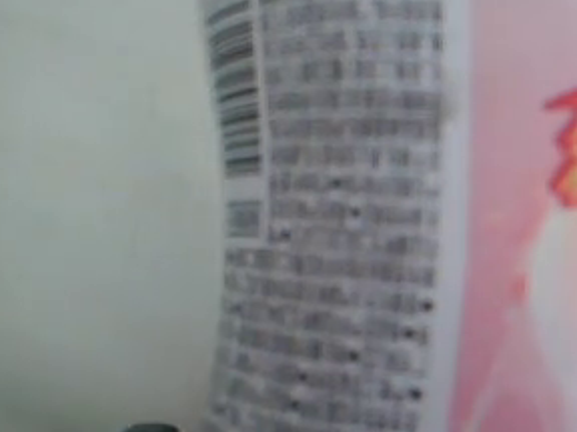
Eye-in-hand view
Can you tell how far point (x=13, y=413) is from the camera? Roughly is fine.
29 centimetres
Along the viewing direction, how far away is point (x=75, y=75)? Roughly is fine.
29 centimetres
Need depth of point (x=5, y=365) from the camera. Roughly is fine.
29 centimetres
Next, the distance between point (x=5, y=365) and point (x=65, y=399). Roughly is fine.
2 centimetres
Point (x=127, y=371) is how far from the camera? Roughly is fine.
29 centimetres
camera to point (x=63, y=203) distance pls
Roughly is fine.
29 centimetres
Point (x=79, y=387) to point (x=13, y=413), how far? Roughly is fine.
2 centimetres
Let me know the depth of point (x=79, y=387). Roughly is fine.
29 centimetres
